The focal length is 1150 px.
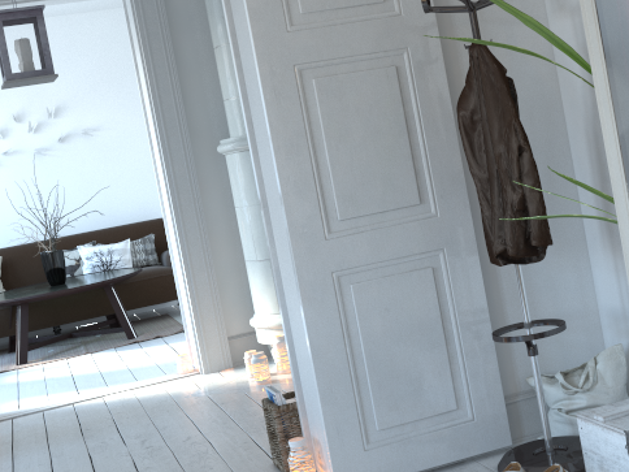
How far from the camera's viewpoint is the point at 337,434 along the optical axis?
13.0 ft

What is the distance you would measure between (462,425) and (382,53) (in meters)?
1.34

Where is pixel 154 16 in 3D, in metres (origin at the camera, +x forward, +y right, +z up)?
(6.83, -0.94, 1.29)

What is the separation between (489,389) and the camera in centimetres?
412

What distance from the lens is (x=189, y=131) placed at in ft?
22.8

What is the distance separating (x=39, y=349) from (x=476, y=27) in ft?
21.8

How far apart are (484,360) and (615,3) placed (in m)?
1.88

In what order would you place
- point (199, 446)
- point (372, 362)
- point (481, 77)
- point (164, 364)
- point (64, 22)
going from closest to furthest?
point (481, 77)
point (372, 362)
point (199, 446)
point (164, 364)
point (64, 22)

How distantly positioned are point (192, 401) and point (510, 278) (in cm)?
252

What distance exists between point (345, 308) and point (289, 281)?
0.25m

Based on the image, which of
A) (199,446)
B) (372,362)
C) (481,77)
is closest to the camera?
(481,77)

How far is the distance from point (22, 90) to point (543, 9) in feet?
23.8

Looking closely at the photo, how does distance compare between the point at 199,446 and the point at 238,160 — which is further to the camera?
the point at 238,160

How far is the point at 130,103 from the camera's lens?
10.8m

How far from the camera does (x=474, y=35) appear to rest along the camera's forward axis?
12.5ft

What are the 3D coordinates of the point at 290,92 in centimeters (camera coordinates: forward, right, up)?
(391, -8, 48)

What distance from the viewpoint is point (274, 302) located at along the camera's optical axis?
659 cm

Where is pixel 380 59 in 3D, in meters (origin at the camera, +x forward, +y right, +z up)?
(3.99, 0.23, 0.62)

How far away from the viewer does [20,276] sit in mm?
10324

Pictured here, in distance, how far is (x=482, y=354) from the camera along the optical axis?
4.11 metres

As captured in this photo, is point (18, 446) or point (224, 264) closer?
point (18, 446)

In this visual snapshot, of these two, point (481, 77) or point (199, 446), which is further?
point (199, 446)

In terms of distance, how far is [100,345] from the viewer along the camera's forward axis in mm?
9143
